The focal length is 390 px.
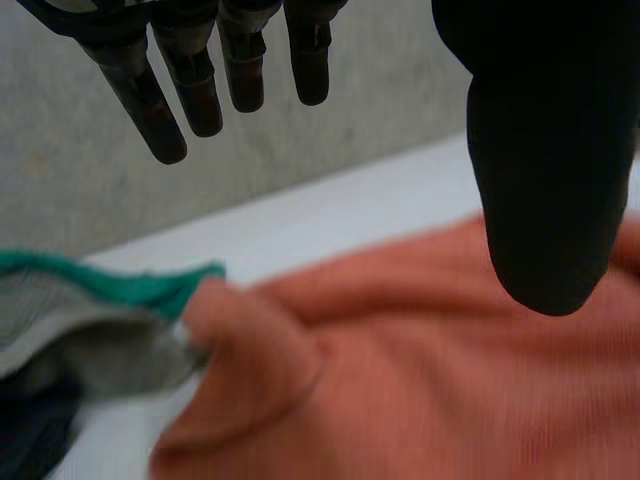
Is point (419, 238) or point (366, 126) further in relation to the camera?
point (366, 126)

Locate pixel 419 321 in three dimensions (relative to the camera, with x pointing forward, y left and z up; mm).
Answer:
(280, -70, -56)

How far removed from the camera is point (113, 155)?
24.17 inches

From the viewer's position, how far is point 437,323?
0.276 m

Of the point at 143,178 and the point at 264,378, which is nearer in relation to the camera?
the point at 264,378

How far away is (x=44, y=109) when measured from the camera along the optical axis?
1.832 feet

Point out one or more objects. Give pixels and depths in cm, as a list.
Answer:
- orange towel (420, 371): 24.8 cm

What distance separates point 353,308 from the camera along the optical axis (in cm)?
29.2

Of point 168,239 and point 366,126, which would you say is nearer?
point 168,239

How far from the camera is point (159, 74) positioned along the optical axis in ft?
1.994

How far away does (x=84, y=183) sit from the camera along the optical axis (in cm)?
60.7

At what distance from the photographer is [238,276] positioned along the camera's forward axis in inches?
17.56

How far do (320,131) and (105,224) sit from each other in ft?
1.356

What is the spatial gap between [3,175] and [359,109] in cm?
59.9

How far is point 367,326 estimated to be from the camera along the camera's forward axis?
0.947 ft

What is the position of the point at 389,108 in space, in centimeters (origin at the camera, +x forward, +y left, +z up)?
(80.5, -14.1, 27.7)

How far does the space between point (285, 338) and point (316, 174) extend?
0.552m

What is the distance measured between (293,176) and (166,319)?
1.502ft
